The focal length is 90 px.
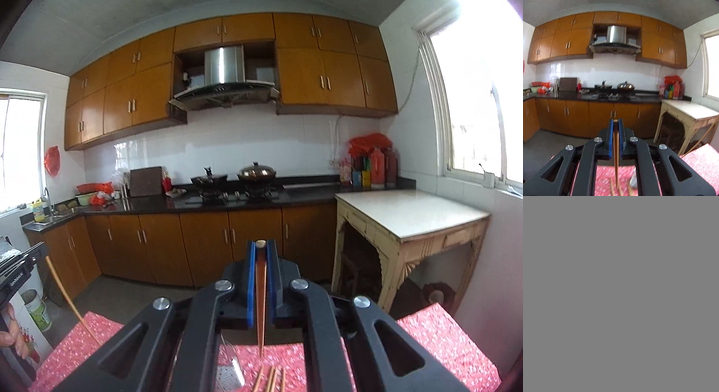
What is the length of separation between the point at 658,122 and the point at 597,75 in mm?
1452

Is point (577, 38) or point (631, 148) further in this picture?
point (577, 38)

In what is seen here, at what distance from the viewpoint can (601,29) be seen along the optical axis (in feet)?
4.819

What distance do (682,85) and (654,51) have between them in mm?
940

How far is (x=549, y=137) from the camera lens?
1.186m

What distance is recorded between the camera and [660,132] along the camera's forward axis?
4.402 ft

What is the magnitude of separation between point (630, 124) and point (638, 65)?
3.869ft

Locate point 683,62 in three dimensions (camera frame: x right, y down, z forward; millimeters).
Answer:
(1355, -750, 1556)

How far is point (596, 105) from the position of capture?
1.335 metres

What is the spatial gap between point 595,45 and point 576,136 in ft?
5.283

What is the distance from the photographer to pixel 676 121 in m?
1.420

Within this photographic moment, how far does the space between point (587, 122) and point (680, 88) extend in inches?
73.57

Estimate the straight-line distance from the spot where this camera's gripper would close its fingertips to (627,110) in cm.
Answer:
128.9

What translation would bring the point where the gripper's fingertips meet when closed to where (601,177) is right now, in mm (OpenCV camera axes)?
(-82, 346, 187)

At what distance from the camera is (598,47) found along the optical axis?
1.359 meters

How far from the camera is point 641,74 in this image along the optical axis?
1889 mm

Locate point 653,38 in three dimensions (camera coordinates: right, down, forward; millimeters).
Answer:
(608, -1093, 1397)

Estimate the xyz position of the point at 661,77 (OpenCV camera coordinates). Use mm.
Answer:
(928, -467, 1951)

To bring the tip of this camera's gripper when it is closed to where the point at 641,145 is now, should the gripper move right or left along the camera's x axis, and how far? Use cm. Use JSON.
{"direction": "right", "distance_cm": 2.5}

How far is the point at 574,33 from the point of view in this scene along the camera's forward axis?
1.224 metres

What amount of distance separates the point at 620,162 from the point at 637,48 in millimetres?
1731

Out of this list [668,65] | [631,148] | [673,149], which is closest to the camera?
[631,148]

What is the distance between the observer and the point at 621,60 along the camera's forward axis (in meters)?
1.789

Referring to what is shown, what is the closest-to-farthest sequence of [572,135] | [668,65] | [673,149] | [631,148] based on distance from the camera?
[631,148] < [673,149] < [572,135] < [668,65]

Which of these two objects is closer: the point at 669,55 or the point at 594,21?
the point at 594,21

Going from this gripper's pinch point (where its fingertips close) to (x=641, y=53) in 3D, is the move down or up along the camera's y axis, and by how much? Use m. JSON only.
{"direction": "up", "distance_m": 0.806}

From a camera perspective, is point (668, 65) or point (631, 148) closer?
point (631, 148)
